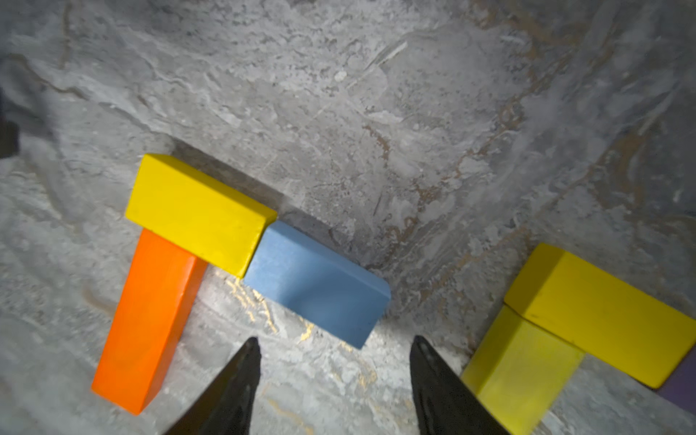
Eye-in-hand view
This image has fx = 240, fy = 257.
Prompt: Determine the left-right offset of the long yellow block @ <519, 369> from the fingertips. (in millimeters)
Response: right 76mm

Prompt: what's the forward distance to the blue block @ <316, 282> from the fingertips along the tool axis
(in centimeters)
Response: 1.9cm

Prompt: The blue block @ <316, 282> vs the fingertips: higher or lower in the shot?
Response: higher

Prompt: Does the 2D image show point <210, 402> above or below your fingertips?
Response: below

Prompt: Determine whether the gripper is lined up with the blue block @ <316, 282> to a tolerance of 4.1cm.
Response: yes

